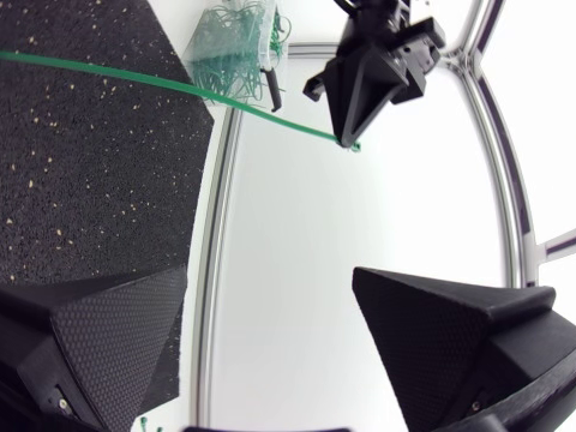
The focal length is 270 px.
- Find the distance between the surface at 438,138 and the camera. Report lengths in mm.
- Around 652 mm.
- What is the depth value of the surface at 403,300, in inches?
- I'd estimate 2.9 in.
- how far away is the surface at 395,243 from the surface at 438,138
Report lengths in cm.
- Just about 32.8 cm.
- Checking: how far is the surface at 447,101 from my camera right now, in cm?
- 68.6 cm, roughly.
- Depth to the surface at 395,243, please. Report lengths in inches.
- 23.2 in, roughly.
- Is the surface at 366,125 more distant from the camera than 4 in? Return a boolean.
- True
